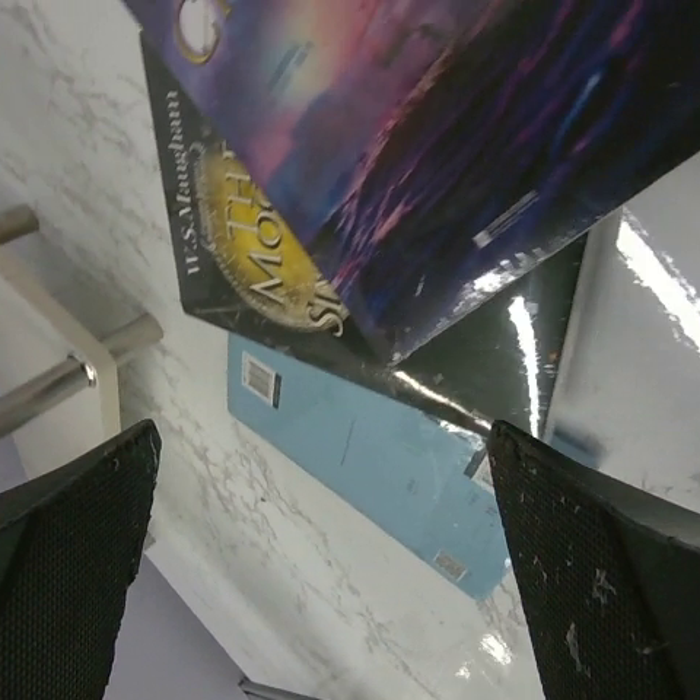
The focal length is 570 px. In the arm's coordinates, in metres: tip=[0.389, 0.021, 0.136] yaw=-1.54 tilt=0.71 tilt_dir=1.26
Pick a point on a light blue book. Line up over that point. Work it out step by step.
Light blue book: at (394, 460)
Where the gripper would land: (460, 306)
Gap right in the picture ≈ -0.040 m
Gap up in the picture ≈ -0.136 m
Picture right, in the arm's axes = (cos(yaw), sin(yaw)) = (cos(-1.54), sin(-1.54)) = (0.031, -1.000)
Picture up, in the arm's axes = (-sin(yaw), cos(yaw)) = (1.000, 0.031)
Move = gap right · picture right + gap up · picture up = -0.040 · (0.031, -1.000) + (-0.136) · (1.000, 0.031) = (-0.137, 0.036) m
Target = tip + move = (0.389, 0.021) + (-0.137, 0.036) = (0.252, 0.057) m
Length of the move = √((-0.137)² + 0.036²) = 0.142 m
Lined up already (within 0.02 m)? 0.142 ≥ 0.02, so no
